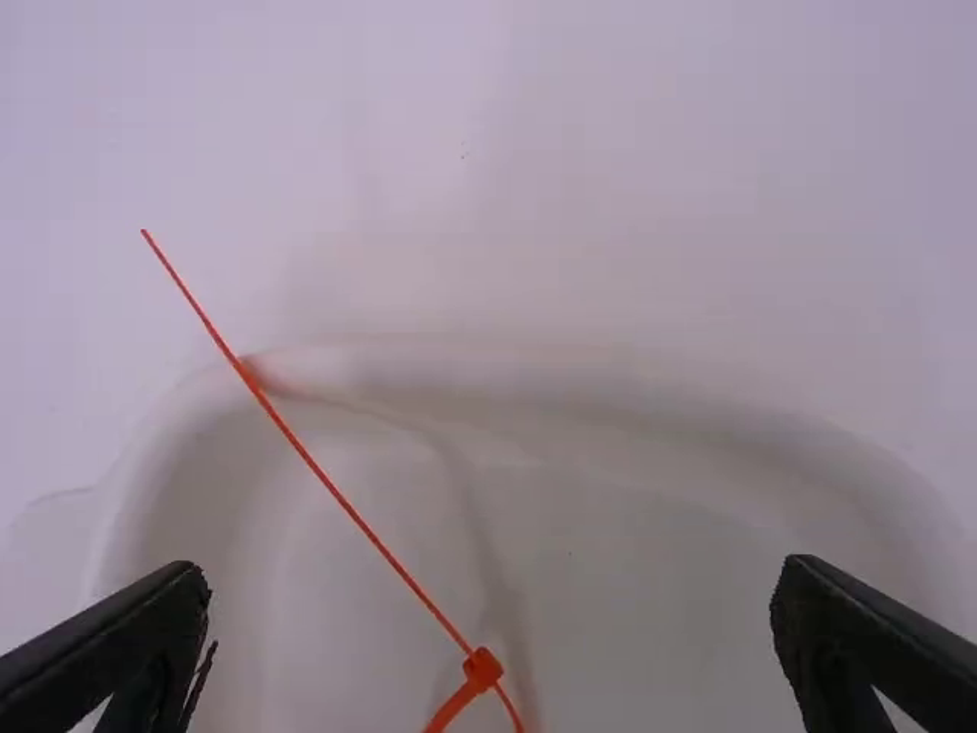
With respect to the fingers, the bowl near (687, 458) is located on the right.
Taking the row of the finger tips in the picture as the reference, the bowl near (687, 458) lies above it.
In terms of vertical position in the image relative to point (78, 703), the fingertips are further up.
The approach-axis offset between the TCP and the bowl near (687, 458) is 0.059 m.
